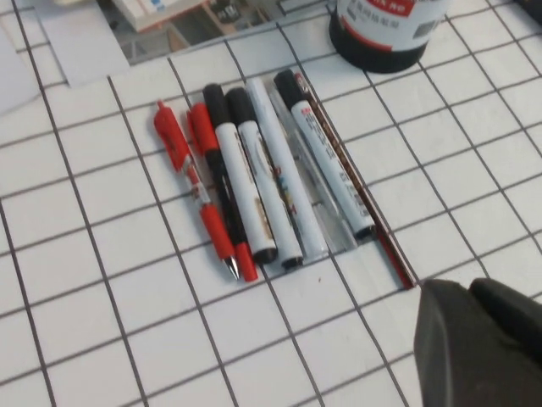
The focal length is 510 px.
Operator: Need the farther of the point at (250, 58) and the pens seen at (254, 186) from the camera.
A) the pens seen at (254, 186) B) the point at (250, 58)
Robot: B)
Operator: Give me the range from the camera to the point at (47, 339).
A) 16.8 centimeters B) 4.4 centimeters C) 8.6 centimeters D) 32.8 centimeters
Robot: D)
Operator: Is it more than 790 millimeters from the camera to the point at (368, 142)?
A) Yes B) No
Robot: B)
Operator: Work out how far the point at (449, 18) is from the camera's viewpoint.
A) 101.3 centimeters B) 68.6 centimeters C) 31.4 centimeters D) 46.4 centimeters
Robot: D)
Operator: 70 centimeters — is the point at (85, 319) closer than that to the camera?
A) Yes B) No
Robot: A)
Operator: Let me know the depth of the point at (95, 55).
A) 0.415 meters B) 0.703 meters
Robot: A)
